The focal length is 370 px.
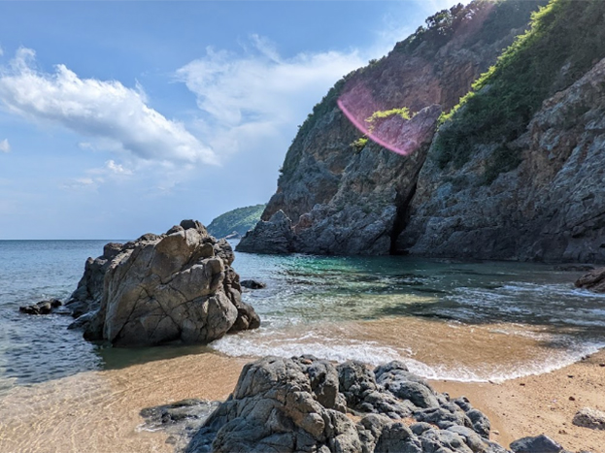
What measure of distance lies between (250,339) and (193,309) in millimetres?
1848

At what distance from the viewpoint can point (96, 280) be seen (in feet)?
55.0

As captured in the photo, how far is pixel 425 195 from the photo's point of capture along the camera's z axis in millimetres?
45405

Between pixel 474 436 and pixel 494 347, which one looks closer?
pixel 474 436

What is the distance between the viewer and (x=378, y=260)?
3859 centimetres

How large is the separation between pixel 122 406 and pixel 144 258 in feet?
18.5

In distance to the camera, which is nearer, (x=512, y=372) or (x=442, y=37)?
(x=512, y=372)

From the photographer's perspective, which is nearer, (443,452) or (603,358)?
(443,452)

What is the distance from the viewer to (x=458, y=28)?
6762 cm

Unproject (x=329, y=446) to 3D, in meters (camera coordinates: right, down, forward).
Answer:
(0.31, 2.49, 4.19)

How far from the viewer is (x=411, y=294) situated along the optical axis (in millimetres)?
17504

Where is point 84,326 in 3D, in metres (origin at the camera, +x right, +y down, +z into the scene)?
(-7.20, 3.32, 12.28)

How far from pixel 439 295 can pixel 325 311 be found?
248 inches

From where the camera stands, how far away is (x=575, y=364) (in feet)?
25.6

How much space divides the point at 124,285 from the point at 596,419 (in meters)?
10.9

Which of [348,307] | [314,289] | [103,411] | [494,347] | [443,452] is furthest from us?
[314,289]

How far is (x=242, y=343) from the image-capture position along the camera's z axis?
1013 centimetres

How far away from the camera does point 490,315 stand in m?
12.5

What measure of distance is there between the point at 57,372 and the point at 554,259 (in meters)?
34.6

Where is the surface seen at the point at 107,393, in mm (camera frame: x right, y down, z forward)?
(-3605, 3087, 6852)

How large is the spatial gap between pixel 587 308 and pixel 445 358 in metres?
7.96

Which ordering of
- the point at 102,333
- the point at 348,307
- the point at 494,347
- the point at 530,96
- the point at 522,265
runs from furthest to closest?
the point at 530,96 > the point at 522,265 > the point at 348,307 > the point at 102,333 > the point at 494,347

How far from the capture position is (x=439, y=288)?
19.2m
